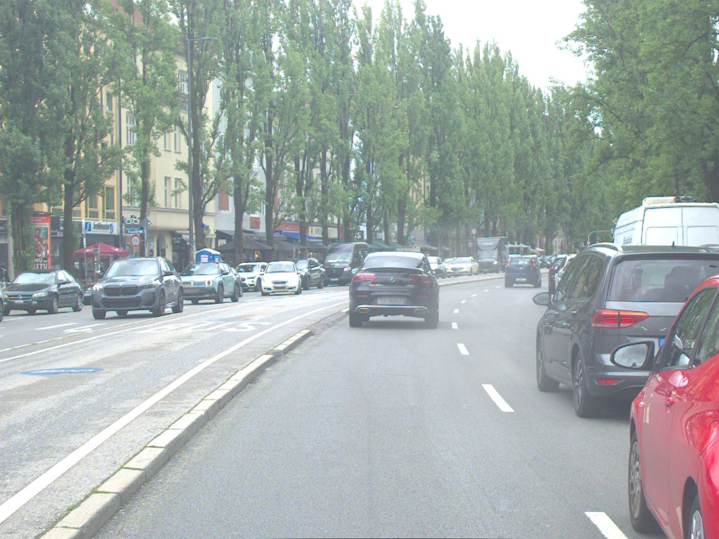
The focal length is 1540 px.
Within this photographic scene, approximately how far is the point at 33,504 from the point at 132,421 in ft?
13.7

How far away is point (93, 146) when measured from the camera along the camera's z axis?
7578cm

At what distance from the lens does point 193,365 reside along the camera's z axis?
19392 mm

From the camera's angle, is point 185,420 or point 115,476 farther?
point 185,420

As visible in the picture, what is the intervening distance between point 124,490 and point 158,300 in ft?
104

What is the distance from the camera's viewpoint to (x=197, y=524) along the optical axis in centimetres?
861

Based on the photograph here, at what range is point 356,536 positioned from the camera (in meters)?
8.16

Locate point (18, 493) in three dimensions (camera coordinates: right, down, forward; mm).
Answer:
(-1979, 1289, 8960)

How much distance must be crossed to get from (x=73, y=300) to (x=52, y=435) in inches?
1430

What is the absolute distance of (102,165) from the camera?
2866 inches

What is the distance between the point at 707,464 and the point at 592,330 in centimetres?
770

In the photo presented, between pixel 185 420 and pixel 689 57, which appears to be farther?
pixel 689 57

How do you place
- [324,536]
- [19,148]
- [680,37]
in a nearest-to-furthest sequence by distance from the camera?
[324,536] → [680,37] → [19,148]

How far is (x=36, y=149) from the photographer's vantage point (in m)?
65.8

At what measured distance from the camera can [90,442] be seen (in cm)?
1140

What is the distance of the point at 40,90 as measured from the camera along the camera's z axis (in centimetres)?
6902

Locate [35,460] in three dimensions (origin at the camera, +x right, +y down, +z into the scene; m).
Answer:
(-2.21, 1.29, 10.51)

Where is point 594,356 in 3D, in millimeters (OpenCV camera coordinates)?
(2141, 790, 14021)

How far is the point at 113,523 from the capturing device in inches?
326

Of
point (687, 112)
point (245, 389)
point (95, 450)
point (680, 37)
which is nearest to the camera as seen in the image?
point (95, 450)

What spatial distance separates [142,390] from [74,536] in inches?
330

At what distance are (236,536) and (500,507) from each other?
186 centimetres

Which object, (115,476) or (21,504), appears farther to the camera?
(115,476)
